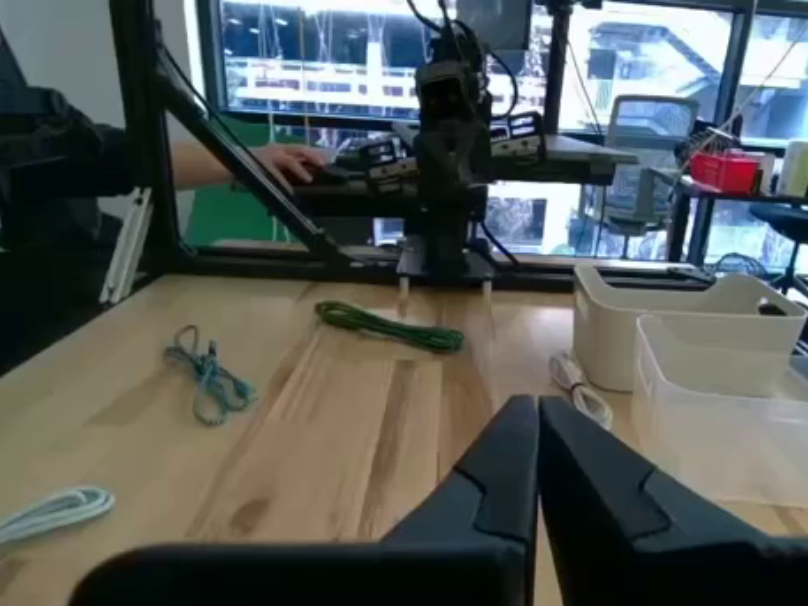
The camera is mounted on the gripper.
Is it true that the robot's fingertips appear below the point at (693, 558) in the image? no
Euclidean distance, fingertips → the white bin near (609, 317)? 15.5 inches
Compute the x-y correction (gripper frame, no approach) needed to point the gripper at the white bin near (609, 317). right: 3.6 inches, down: 4.6 inches
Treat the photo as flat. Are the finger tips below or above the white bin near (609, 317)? below
